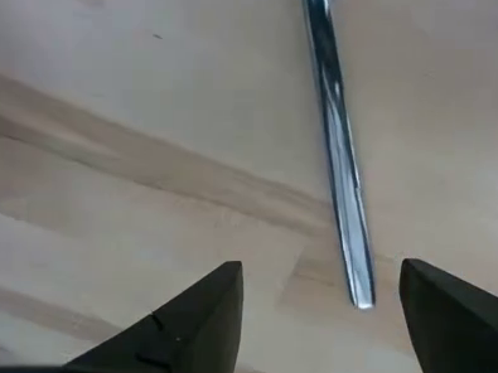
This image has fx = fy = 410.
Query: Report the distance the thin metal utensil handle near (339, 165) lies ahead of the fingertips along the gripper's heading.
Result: Around 2.8 cm
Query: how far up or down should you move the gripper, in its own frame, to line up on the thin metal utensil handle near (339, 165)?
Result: Up: 2.5 cm
